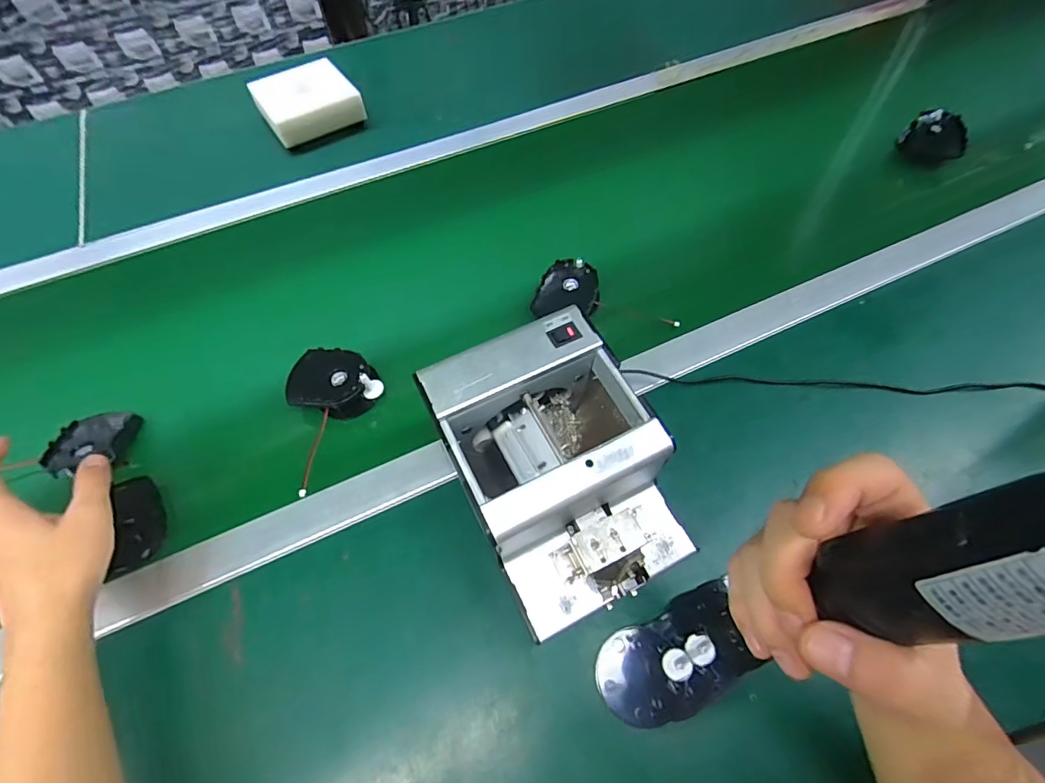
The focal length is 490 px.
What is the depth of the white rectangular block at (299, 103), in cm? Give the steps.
Opposite edges: (263, 118), (353, 84)
Physical span: about 14.3 cm
Span in pixels = sqrt((353 - 263)^2 + (118 - 84)^2) = 96 px
Distance from the camera = focal length * physical span / span in pixels = 490 * 14.3 / 96 = 73.0 cm
